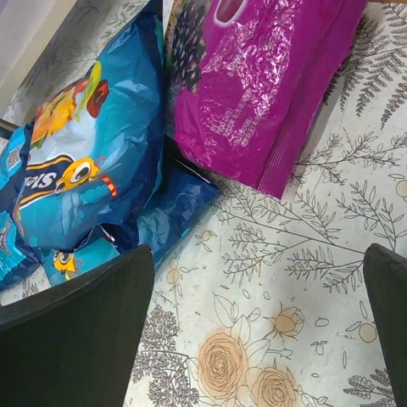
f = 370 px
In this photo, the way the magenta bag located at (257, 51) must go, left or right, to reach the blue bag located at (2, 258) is left.
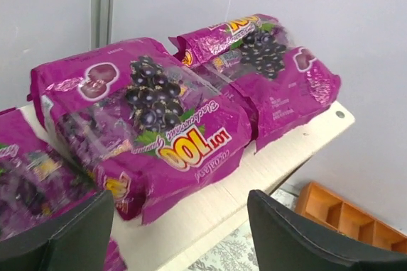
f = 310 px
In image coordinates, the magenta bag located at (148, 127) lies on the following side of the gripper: left.
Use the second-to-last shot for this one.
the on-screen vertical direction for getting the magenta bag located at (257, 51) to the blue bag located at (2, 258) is down
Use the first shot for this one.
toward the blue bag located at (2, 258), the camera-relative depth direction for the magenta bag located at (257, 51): farther
